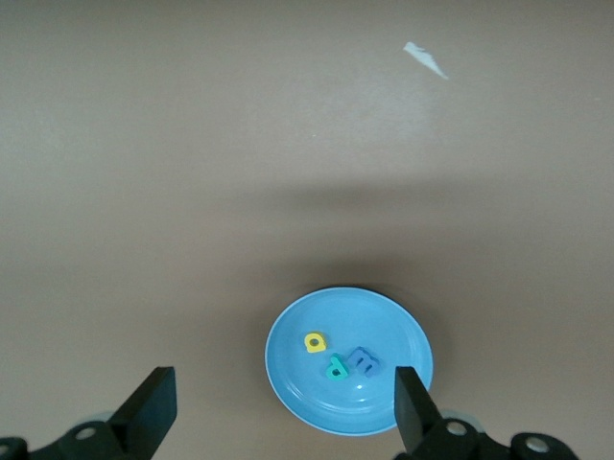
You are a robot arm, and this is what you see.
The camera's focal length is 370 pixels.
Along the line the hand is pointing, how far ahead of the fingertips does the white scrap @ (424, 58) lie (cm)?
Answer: About 23.0 centimetres.
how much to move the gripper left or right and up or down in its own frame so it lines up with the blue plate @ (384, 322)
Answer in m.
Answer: It's 0.097 metres to the right and 0.066 metres down.
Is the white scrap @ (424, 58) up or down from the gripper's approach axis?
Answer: You'd move up.
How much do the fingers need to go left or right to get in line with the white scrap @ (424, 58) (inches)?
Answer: That's 5.0 inches to the right.
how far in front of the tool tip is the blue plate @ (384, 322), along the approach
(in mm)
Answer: Something like 269 millimetres.
